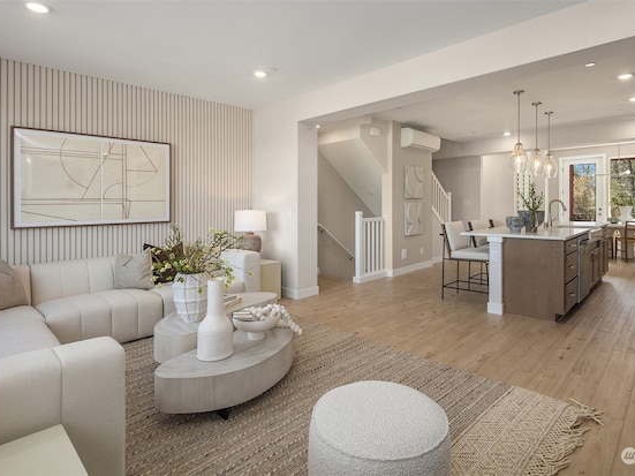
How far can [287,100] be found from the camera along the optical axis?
4.88 meters

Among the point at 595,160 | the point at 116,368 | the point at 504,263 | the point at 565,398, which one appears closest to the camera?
the point at 116,368

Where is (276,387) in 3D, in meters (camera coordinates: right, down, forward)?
(-0.26, 0.94, 2.48)

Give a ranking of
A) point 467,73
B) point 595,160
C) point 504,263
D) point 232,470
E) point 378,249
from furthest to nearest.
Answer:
point 595,160, point 378,249, point 504,263, point 467,73, point 232,470

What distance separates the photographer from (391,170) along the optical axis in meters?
6.28

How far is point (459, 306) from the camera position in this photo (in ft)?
14.5

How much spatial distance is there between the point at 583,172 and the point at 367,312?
26.2 feet

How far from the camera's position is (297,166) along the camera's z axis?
4.83 metres

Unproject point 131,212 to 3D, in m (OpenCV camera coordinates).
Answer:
(-1.98, -0.27, 4.32)

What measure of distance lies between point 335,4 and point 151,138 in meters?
2.72

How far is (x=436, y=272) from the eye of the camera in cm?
660

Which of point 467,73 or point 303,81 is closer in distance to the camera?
point 467,73

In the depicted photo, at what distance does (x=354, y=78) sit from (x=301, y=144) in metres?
1.11

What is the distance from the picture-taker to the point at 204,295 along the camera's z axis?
2.77 meters

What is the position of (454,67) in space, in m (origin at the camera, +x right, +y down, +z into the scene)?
(1.13, -1.41, 3.20)

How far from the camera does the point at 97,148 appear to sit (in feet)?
13.3

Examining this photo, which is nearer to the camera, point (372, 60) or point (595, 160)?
point (372, 60)

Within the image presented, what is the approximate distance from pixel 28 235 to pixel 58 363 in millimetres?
3015

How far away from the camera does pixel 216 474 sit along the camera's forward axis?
68.5 inches

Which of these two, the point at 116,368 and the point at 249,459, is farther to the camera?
the point at 249,459

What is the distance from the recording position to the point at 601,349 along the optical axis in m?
3.02

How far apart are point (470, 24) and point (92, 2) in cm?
259

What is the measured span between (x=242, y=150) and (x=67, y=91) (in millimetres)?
1988
